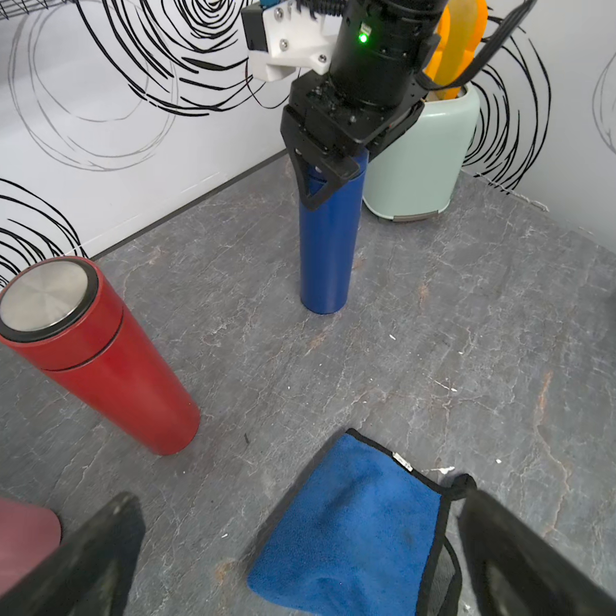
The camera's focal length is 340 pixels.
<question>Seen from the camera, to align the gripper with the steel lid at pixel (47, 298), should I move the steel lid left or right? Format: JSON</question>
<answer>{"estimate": "right"}</answer>
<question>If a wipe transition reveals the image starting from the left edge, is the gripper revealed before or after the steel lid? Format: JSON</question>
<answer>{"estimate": "after"}</answer>
